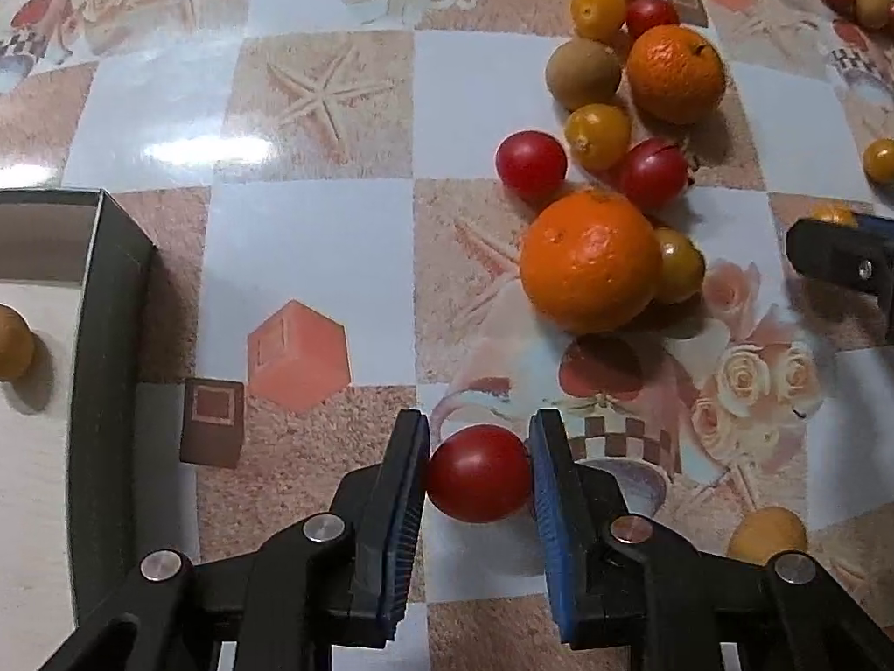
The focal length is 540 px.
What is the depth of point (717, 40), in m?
0.202
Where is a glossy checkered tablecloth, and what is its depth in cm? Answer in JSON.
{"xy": [265, 233], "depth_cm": 15.5}
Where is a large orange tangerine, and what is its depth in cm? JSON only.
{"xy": [590, 261], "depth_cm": 13.0}
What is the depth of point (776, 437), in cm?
15.7
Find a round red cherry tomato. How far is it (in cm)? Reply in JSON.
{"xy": [477, 473], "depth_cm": 10.6}
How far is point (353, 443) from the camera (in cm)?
14.2
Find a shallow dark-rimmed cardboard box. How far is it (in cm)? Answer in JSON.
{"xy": [112, 268], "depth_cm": 12.3}
